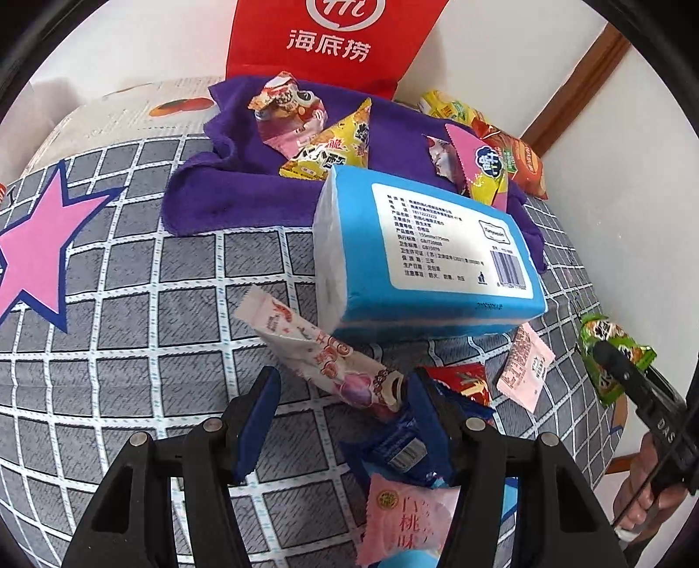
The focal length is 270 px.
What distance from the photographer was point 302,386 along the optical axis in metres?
0.14

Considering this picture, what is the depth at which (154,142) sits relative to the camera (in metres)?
0.17

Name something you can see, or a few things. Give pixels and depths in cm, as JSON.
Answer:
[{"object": "pink candy packet", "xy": [406, 520], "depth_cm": 10.0}, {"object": "long white-and-pink packet", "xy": [318, 354], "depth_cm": 10.9}, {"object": "dark blue wrapper", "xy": [402, 441], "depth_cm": 11.6}, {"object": "red packet", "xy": [459, 380], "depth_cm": 14.8}, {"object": "blue tissue pack", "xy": [428, 244], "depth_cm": 12.7}]

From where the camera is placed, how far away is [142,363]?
0.11m

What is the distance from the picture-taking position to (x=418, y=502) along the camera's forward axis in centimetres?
10.8

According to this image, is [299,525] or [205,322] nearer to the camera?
[299,525]

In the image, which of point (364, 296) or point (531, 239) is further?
point (531, 239)

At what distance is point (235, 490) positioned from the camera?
9.9cm

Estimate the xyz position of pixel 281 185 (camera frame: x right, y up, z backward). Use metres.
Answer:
(-0.038, 0.070, -0.147)

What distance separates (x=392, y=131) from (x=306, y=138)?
14.8cm

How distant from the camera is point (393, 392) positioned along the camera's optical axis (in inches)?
4.54

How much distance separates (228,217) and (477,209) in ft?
0.54

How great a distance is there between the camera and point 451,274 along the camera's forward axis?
0.411ft

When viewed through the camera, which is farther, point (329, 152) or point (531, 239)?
point (531, 239)

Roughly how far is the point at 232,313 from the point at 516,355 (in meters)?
0.21

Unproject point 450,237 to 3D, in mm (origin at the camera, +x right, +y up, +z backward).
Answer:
(57, 36, -135)

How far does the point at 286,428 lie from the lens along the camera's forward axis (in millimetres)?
122

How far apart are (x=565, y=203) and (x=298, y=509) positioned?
29.86 inches
